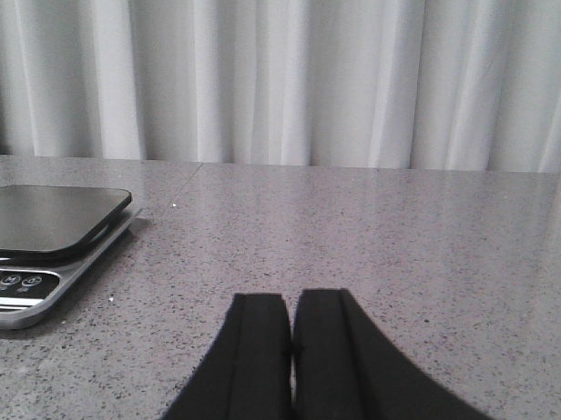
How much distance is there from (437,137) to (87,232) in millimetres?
554

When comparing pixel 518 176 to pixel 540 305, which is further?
pixel 518 176

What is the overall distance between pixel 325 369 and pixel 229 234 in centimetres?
37.6

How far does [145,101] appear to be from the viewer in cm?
71.7

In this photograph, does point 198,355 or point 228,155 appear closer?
point 198,355

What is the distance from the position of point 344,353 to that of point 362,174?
2.003ft

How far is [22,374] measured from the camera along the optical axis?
10.10 inches

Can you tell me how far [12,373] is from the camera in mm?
257

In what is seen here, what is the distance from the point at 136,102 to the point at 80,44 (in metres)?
0.124

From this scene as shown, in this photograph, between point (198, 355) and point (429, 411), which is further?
point (198, 355)

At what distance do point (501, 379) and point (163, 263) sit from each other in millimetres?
265

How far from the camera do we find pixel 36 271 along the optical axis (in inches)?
12.72

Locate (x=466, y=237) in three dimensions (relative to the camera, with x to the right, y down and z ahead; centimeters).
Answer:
(18.7, 2.8, 45.2)

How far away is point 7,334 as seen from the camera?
0.963ft

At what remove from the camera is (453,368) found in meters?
0.268

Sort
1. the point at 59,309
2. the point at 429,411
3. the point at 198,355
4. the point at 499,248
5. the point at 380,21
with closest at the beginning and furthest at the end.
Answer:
the point at 429,411, the point at 198,355, the point at 59,309, the point at 499,248, the point at 380,21

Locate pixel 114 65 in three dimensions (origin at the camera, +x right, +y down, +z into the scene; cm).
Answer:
(-25.3, -22.1, 68.4)

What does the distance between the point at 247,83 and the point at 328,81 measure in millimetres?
128

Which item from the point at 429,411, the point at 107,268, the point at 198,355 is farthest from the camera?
the point at 107,268

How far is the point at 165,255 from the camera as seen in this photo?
0.403 metres

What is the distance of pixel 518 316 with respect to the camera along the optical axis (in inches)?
12.65

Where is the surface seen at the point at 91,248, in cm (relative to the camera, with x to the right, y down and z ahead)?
(-14.9, 3.0, 35.7)

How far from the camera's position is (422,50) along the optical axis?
675 millimetres
